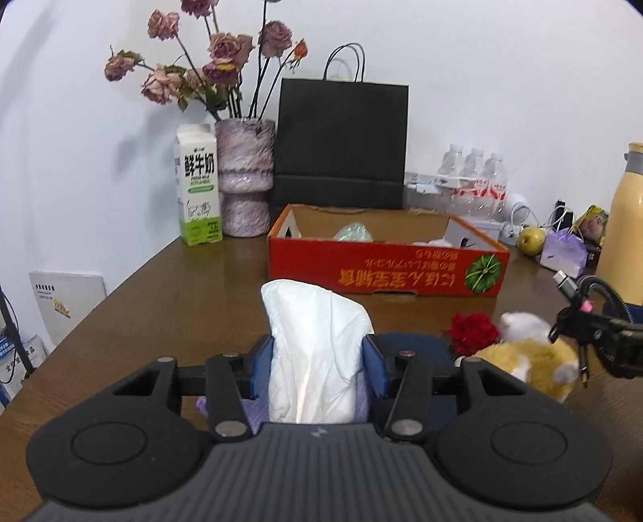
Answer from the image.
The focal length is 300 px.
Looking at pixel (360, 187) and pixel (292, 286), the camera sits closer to pixel (292, 286).
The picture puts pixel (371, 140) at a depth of fifty-three centimetres.
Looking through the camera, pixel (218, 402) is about seven centimetres away.
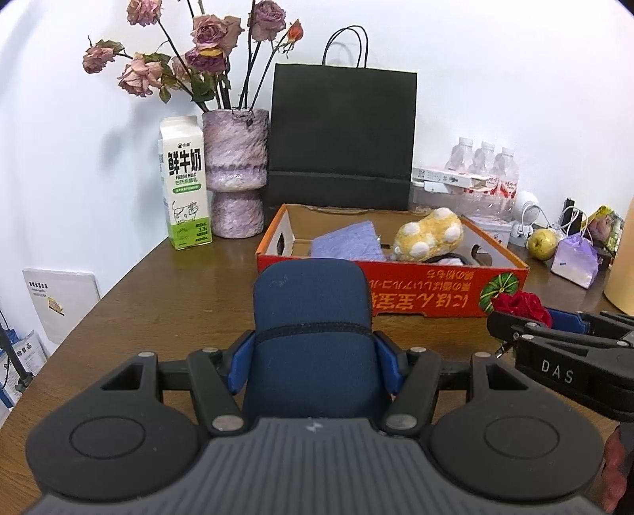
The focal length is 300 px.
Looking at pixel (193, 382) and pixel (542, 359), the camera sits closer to pixel (193, 382).
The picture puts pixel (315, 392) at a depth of eleven centimetres.
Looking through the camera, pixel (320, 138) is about forty-seven centimetres away.
